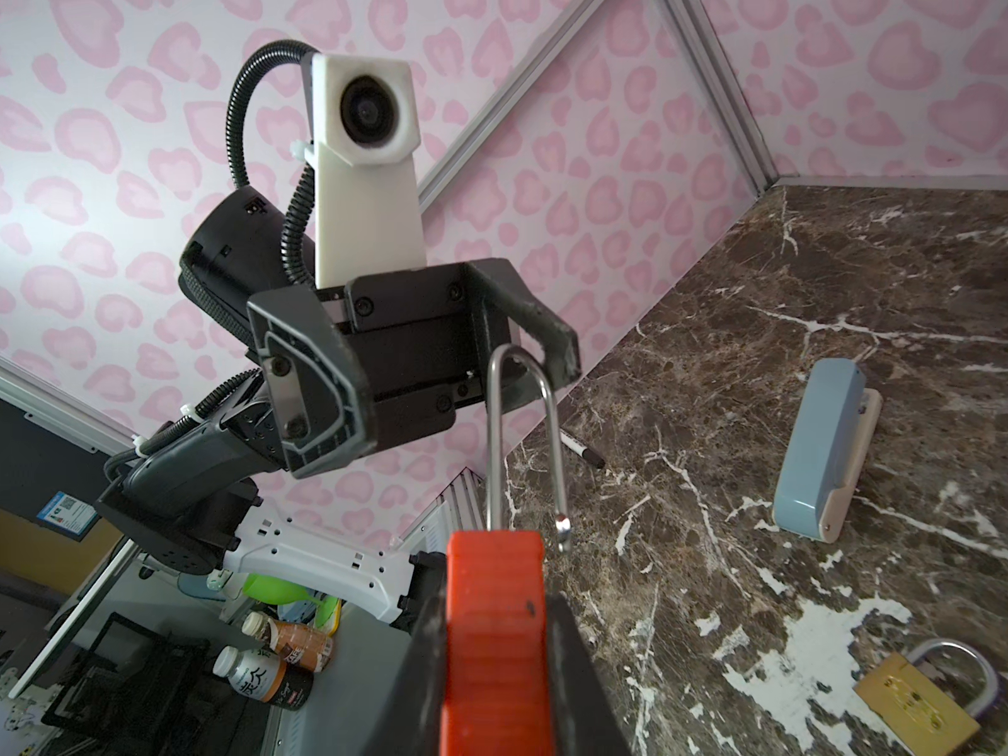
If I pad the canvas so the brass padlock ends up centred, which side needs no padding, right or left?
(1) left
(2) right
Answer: (1) left
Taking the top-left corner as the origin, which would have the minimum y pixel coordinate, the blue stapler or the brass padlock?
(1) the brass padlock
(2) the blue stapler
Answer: (2) the blue stapler
